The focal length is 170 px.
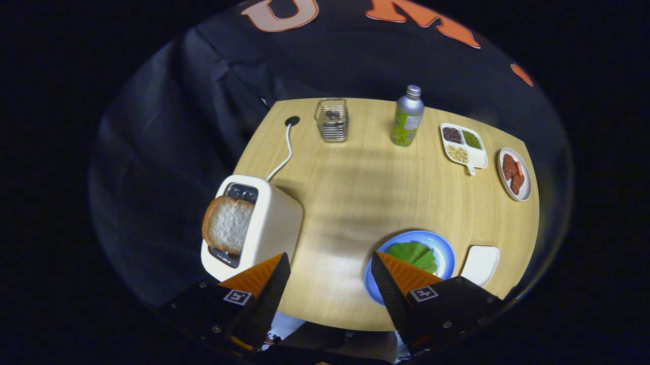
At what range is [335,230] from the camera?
364 millimetres

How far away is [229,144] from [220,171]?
0.184 meters

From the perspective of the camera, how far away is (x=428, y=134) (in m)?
0.418

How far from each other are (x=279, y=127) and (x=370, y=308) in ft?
2.233

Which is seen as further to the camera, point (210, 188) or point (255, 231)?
point (210, 188)

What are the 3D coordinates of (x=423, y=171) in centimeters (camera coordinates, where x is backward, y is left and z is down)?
(-37.6, -24.1, -5.2)

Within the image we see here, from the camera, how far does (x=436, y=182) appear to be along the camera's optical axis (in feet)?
1.173

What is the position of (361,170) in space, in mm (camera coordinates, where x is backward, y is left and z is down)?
(-411, -80, -54)

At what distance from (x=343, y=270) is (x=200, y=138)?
0.863 m

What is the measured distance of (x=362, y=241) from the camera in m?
0.342

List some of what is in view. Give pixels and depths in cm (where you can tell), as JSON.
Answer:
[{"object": "pale bread slice", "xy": [227, 224]}, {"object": "cream toaster", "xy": [271, 223], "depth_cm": 24.8}]

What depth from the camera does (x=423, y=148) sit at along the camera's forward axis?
40.2 centimetres

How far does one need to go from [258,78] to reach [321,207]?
828 mm

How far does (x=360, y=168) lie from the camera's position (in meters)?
0.413

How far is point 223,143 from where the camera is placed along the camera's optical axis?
77.1 cm

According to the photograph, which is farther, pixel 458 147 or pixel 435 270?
pixel 458 147

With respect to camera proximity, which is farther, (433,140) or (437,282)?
(433,140)

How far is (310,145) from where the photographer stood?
475mm
